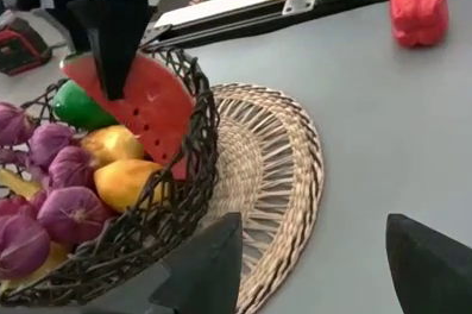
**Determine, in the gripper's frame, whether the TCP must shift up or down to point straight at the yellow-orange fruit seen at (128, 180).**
down

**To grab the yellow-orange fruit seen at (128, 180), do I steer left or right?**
left

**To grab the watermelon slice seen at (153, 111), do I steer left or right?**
left

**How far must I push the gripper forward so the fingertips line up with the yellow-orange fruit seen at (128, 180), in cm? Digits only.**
23.6

